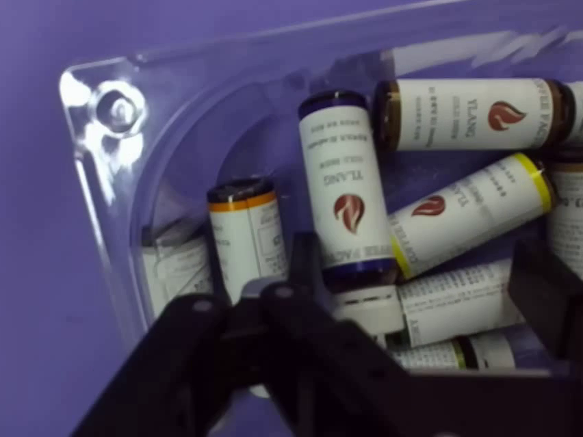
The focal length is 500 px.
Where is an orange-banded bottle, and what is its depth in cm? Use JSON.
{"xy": [245, 236], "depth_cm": 16.4}
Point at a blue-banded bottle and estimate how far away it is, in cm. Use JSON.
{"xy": [344, 182], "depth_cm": 15.6}
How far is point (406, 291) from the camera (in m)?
0.176
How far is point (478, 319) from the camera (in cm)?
17.8
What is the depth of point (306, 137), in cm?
16.2
